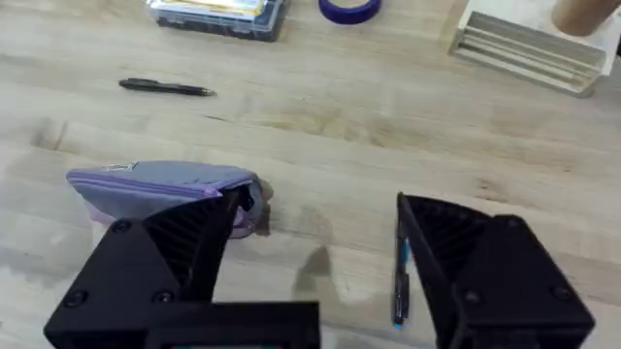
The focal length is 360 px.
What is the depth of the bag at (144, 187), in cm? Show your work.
Physical size ≈ 22.1 cm
Edges: (66, 174), (263, 207)
Size in the image = √((263 - 66)² + (207 - 174)²) = 200 px
Depth = focal length × physical size / size in the image = 360 × 22.1 / 200 = 39.8 cm
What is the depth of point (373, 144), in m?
0.463
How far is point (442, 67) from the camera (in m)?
0.495
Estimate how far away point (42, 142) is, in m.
0.504
